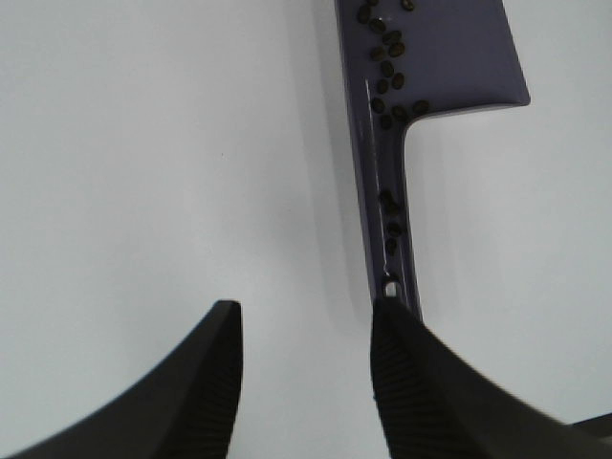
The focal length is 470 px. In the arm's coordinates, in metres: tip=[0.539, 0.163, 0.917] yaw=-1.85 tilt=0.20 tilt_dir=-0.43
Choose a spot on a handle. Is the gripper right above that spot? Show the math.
Handle: at (389, 225)
Going straight down, the gripper lands at: (289, 207)
Offset right in the picture ≈ 0.067 m
Offset up in the picture ≈ -0.010 m
Picture right, in the arm's axes = (cos(yaw), sin(yaw)) = (cos(-1.85), sin(-1.85)) = (-0.276, -0.961)
Picture up, in the arm's axes = (-sin(yaw), cos(yaw)) = (0.961, -0.276)
Move = offset right · picture right + offset up · picture up = 0.067 · (-0.276, -0.961) + (-0.010) · (0.961, -0.276) = (-0.028, -0.062) m
Target = tip + move = (0.539, 0.163) + (-0.028, -0.062) = (0.511, 0.101) m
Length of the move = √((-0.028)² + (-0.062)²) = 0.068 m
Lined up (within 0.02 m)? 0.068 ≥ 0.02, so no
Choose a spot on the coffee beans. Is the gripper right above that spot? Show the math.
Coffee beans: at (387, 67)
Going straight down, the gripper lands at: (289, 207)
Offset right in the picture ≈ 0.063 m
Offset up in the picture ≈ 0.094 m
Picture right, in the arm's axes = (cos(yaw), sin(yaw)) = (cos(-1.85), sin(-1.85)) = (-0.276, -0.961)
Picture up, in the arm's axes = (-sin(yaw), cos(yaw)) = (0.961, -0.276)
Move = offset right · picture right + offset up · picture up = 0.063 · (-0.276, -0.961) + 0.094 · (0.961, -0.276) = (0.073, -0.086) m
Target = tip + move = (0.539, 0.163) + (0.073, -0.086) = (0.612, 0.077) m
Length of the move = √(0.073² + (-0.086)²) = 0.113 m
Lined up (within 0.02 m)? 0.113 ≥ 0.02, so no
